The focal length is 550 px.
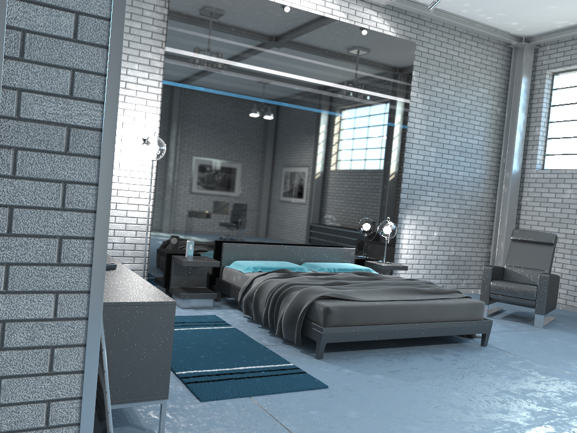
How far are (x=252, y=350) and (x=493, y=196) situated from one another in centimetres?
575

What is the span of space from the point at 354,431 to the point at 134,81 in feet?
14.4

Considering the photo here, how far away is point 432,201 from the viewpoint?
8034 mm

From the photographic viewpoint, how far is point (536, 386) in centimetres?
409

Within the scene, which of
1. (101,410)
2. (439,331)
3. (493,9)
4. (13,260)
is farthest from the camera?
(493,9)

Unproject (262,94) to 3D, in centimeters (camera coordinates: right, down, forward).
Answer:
(-30, -143, 643)

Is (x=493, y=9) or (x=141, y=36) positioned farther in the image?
(x=493, y=9)

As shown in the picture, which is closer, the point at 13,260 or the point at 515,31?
the point at 13,260

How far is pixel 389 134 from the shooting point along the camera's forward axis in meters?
7.37

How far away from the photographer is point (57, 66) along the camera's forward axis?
1386mm

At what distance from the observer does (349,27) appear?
6.95 metres

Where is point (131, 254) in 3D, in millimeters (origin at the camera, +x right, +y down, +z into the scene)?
(-1714, 418, 5979)

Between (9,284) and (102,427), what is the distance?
0.70m

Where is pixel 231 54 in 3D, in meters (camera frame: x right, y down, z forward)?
(-0.65, -1.84, 6.21)

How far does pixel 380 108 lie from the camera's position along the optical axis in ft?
23.8

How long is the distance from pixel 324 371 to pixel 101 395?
2.45m

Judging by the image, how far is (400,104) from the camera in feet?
24.3

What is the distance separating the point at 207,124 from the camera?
6135mm

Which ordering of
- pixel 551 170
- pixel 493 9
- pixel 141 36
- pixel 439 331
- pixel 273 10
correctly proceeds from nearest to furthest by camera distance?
pixel 439 331 → pixel 141 36 → pixel 273 10 → pixel 493 9 → pixel 551 170

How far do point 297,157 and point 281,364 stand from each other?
10.7ft

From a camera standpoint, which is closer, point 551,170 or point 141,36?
point 141,36

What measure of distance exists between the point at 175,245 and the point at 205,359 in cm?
230

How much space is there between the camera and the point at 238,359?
4.06 metres
